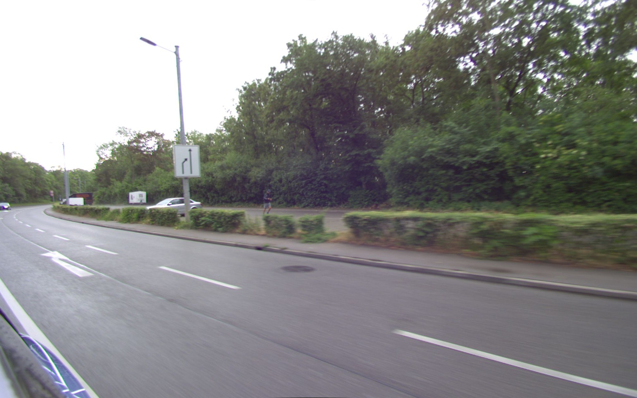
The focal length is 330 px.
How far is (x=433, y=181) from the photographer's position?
2071cm

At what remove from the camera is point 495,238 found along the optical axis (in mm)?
7395

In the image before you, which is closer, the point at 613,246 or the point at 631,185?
the point at 613,246

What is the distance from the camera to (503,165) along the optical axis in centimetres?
1831

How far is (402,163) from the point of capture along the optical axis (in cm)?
2102

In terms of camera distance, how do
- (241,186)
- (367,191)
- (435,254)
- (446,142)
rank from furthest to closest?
(241,186) > (367,191) > (446,142) > (435,254)

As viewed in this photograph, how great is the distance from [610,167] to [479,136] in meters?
6.42

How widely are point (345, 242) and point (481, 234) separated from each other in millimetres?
3715

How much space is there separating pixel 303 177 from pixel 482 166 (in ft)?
60.0

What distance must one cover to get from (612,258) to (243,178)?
3855 cm

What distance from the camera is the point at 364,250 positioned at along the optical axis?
8.84 m

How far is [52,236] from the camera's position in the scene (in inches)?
615

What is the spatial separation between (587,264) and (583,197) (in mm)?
12812

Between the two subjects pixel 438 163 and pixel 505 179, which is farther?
pixel 438 163

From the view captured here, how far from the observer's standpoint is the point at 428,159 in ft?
67.3

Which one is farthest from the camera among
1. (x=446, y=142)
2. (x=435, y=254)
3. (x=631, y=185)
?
(x=446, y=142)

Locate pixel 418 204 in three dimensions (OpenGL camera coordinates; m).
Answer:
(6.87, -0.41, -21.63)

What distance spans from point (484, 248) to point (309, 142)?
28.9m

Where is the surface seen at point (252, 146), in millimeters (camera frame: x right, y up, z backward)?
(-8256, 6784, -44499)

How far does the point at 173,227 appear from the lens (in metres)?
17.3

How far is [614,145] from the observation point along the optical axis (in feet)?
48.8

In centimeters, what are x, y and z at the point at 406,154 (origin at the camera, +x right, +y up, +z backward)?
(595, 268, -2114)
